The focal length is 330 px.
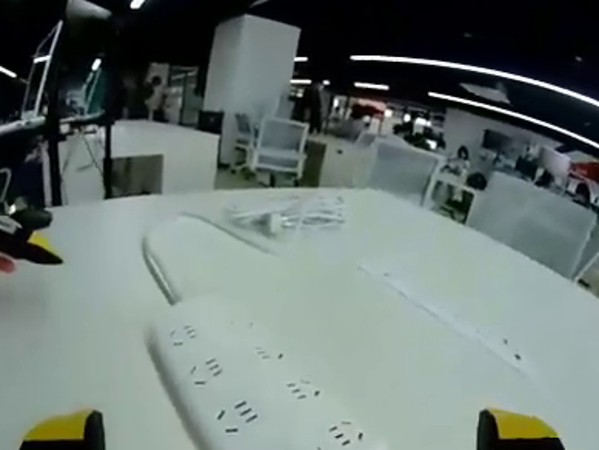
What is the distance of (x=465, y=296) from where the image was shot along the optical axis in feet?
1.484

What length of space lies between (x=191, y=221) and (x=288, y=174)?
2.601 meters

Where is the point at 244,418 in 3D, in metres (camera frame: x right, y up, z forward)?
(-0.034, -0.116, 0.171)

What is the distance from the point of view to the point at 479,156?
4.274 meters

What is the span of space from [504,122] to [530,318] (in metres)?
4.849

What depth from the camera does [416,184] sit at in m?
1.901

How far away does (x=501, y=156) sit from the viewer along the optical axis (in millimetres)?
3988

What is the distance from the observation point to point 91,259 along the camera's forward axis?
376 mm

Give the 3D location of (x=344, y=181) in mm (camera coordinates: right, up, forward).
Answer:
(403, 404, 2937)

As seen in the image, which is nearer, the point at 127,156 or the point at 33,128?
the point at 33,128

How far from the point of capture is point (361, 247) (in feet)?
1.890

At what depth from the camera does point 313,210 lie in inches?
23.93

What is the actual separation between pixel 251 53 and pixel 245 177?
1.758 meters

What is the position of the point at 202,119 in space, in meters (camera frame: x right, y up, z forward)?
(-1.279, 1.456, 4.112)

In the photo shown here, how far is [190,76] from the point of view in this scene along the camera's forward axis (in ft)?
14.572

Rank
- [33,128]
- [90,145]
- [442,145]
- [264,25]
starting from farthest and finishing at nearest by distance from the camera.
[442,145] → [264,25] → [90,145] → [33,128]

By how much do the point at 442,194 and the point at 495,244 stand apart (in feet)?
7.870

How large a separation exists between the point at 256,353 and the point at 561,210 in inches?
42.67

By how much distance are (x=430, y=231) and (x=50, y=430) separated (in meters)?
0.822

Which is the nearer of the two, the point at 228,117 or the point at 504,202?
the point at 504,202

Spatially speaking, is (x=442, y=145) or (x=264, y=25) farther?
(x=442, y=145)

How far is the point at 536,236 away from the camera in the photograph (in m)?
0.888

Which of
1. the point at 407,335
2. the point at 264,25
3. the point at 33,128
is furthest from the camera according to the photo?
the point at 264,25
